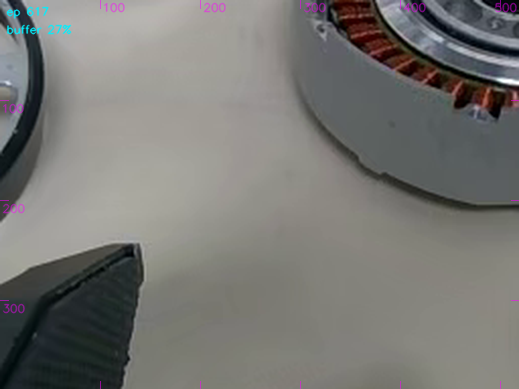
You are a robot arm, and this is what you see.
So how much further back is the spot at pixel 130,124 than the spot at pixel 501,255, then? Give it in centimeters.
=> That's about 2.5 cm.
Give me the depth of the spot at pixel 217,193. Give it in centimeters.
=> Looks like 15.6 cm.
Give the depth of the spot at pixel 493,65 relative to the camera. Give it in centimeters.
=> Estimated at 14.7 cm.
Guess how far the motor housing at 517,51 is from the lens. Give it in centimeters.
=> 15.0 cm from the camera.
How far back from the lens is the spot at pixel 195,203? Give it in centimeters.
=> Looks like 15.4 cm.
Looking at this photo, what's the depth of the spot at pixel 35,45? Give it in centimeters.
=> About 16.0 cm from the camera.
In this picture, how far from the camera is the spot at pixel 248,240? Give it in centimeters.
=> The camera is 14.8 cm from the spot at pixel 248,240.
